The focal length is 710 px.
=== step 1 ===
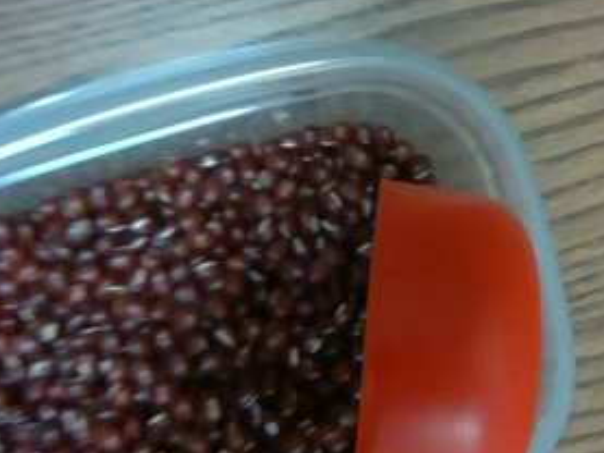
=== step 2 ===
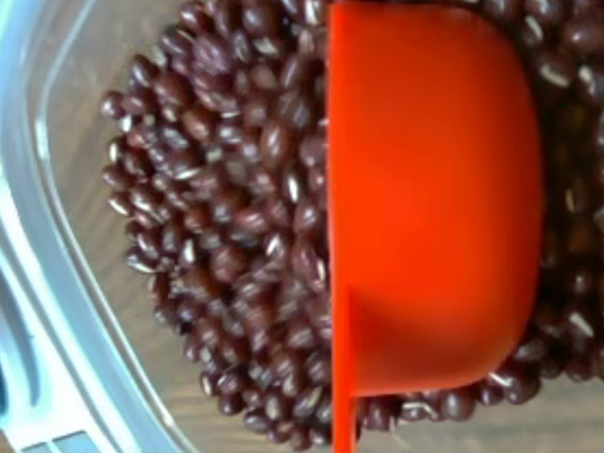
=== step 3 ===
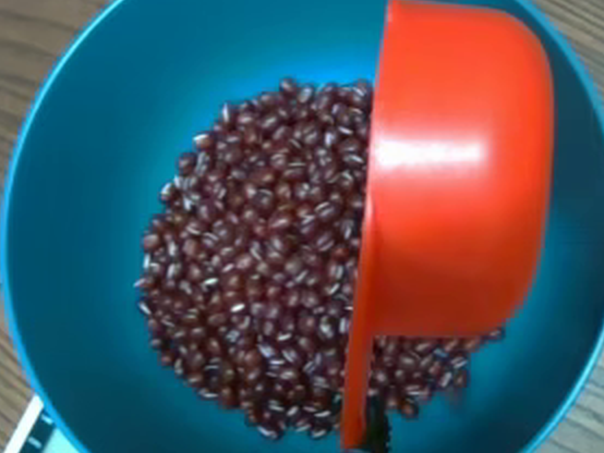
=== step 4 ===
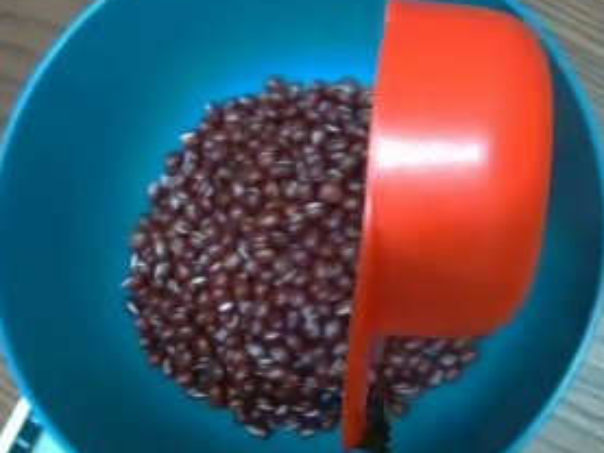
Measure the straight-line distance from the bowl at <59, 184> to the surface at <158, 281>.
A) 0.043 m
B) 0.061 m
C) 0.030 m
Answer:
A
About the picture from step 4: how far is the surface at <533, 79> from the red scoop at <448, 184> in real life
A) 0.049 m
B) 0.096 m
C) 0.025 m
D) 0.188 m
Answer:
C
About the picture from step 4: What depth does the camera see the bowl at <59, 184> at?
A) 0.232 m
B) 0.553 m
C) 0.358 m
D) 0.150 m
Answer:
A
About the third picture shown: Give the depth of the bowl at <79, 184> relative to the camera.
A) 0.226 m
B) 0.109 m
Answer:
A
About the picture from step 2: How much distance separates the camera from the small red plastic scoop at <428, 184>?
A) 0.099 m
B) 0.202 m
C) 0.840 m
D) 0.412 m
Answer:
A
